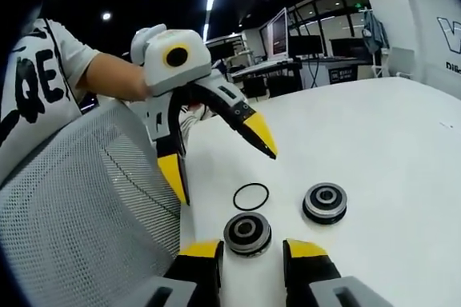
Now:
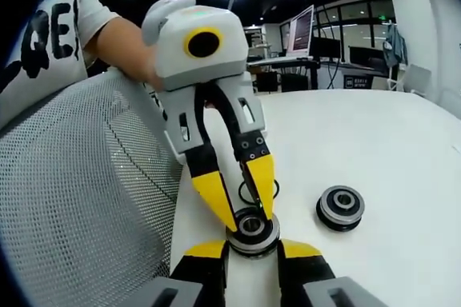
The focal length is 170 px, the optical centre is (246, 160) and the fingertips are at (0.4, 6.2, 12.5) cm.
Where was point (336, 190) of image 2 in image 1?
[318, 188]
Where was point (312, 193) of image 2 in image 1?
[298, 192]
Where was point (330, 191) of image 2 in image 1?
[312, 189]
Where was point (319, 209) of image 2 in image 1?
[305, 206]
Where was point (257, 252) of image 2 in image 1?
[251, 251]
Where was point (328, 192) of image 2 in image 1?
[311, 190]
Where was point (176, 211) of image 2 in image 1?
[181, 226]
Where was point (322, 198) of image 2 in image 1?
[306, 197]
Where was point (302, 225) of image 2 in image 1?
[290, 223]
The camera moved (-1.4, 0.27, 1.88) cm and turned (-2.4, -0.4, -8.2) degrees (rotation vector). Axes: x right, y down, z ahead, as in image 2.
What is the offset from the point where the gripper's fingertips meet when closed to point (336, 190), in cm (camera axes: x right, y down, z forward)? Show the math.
In image 1: (318, 188)
Lens distortion: too large to triangulate
Depth by eye ≈ 13.9 cm
Right of the camera ≈ 8.3 cm
Down from the camera ≈ 2.8 cm
Offset = (right, down, depth) - fingertips = (8.3, 2.8, 13.9) - (0.4, 6.2, 12.5) = (7.9, -3.4, 1.4) cm
Would closing now pinch that exact spot? no
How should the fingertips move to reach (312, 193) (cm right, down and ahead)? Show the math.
In image 1: (298, 192)
Lens distortion: too large to triangulate
Depth by eye ≈ 16.4 cm
Right of the camera ≈ 6.8 cm
Down from the camera ≈ 3.4 cm
Offset = (right, down, depth) - fingertips = (6.8, 3.4, 16.4) - (0.4, 6.2, 12.5) = (6.4, -2.8, 3.9) cm
Would closing now pinch that exact spot? no
